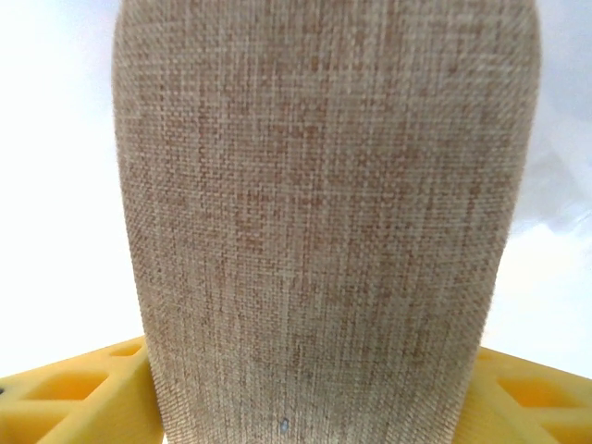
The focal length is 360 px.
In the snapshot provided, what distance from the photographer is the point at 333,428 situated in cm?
6.8

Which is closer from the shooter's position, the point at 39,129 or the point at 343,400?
the point at 343,400

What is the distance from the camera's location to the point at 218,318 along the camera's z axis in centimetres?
6.4

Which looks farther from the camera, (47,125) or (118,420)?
(47,125)

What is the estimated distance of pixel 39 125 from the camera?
11.5 cm

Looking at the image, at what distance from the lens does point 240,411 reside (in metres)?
0.07

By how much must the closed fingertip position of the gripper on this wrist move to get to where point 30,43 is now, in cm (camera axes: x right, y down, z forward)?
(-7.7, -8.5, 0.9)

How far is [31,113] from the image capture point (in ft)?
0.37

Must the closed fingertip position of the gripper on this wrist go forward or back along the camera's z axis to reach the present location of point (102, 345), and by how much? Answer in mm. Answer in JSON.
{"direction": "forward", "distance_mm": 67}

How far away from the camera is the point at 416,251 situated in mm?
57

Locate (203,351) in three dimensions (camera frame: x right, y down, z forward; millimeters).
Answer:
(-17, 24, 66)

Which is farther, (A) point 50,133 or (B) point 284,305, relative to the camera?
(A) point 50,133

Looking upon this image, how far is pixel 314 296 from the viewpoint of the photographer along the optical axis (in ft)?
0.20

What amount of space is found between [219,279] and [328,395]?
29mm

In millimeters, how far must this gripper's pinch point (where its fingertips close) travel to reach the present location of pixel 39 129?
107

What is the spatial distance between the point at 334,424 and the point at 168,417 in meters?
0.03

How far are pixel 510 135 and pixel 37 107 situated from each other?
0.421 feet

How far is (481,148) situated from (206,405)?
0.07 m

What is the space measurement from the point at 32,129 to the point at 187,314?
0.10m

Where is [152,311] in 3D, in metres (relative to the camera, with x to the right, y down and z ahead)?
(-0.026, 0.016, 0.066)

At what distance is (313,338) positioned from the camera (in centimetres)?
6.3

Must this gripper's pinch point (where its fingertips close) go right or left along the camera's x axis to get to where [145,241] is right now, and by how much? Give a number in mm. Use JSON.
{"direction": "left", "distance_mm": 27}

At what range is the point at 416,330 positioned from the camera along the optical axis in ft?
0.20

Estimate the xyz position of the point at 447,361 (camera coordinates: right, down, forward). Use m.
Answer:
(0.026, 0.024, 0.062)
